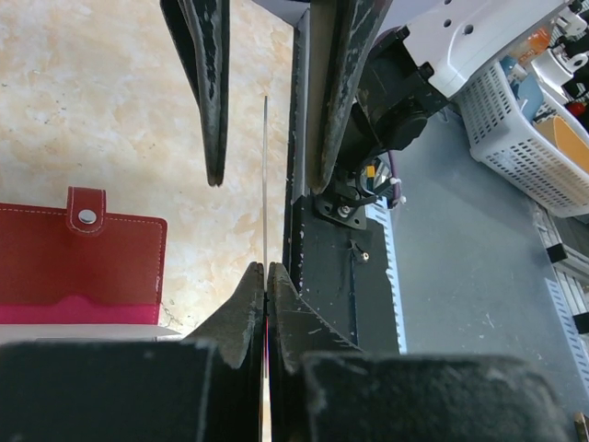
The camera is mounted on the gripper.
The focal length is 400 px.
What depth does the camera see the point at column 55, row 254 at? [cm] The depth is 22.9 centimetres.
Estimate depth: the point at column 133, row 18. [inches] 16.0 inches or so.
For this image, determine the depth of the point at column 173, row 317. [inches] It's roughly 11.1 inches from the lens.
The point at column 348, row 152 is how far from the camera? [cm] Roughly 44.5 centimetres from the viewpoint.
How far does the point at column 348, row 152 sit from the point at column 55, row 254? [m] I'd say 0.311 metres.
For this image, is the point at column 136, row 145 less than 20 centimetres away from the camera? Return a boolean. False
